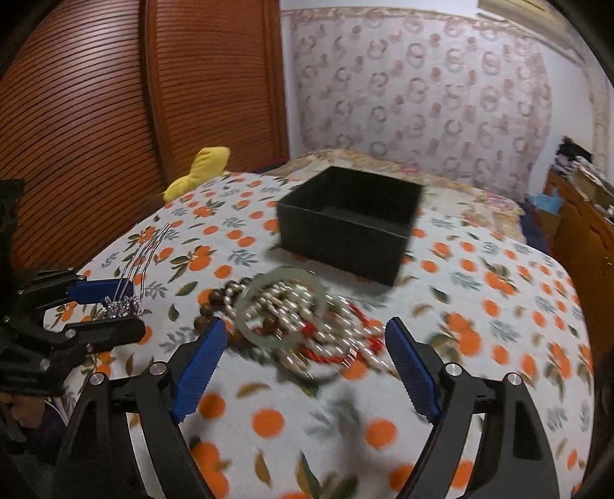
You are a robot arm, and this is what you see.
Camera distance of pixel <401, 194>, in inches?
About 11 inches.

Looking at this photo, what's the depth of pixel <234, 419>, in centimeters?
That's 13 centimeters.

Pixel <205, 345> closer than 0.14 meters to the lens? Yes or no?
yes

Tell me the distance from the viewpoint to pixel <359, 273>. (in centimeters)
22 centimeters from the camera.

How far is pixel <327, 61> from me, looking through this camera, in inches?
Estimated at 61 inches.

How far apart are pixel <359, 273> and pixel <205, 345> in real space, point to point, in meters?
I'd say 0.16 meters.

